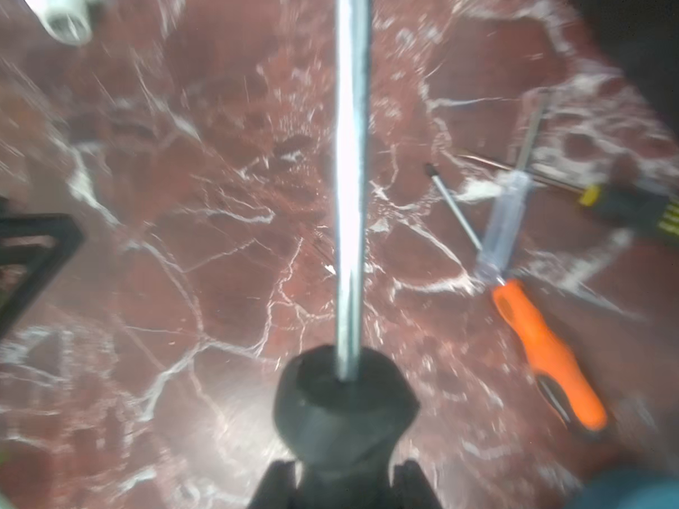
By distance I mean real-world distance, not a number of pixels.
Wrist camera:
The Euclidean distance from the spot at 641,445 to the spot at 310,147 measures 29.9 centimetres.
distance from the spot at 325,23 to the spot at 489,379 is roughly 29.6 centimetres
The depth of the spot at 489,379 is 25.8 centimetres.
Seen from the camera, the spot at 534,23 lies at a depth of 29.0 centimetres.
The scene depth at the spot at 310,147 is 31.2 centimetres.
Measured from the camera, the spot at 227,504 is 28.1 centimetres away.
